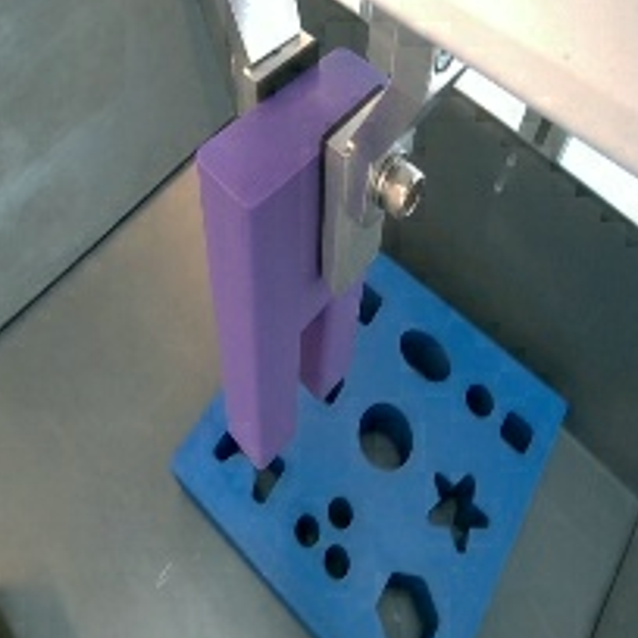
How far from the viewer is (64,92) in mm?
475

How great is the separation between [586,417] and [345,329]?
34.1cm

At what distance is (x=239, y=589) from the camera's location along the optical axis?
1.258 feet

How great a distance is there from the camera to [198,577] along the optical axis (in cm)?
38.5

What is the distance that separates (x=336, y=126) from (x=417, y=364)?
0.352 metres

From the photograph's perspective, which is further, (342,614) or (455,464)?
(455,464)

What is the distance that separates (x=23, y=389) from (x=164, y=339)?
13.2cm

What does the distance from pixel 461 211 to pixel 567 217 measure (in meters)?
0.087

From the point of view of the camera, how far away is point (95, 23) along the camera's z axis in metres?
0.488

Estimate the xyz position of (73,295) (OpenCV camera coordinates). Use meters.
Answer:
(-0.247, -0.018, 0.476)

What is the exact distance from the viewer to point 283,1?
12.5 centimetres

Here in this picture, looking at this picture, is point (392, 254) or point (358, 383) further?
point (392, 254)

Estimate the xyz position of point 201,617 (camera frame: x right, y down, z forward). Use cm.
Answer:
(-9.2, 17.5, 37.4)

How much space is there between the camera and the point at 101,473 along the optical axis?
1.349 ft

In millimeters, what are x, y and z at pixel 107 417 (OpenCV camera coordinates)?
(-191, 67, 431)

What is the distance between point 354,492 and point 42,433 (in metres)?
0.280

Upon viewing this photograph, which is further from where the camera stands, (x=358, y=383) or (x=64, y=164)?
(x=64, y=164)

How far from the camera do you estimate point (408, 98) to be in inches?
4.23

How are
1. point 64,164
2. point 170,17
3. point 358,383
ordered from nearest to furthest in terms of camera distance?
point 358,383
point 64,164
point 170,17

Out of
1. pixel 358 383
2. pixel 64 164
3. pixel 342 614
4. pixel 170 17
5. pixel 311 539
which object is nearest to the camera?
pixel 342 614

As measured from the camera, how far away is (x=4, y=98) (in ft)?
1.464

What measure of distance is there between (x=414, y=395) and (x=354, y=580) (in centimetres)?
12.0

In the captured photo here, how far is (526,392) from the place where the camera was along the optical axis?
1.339 feet
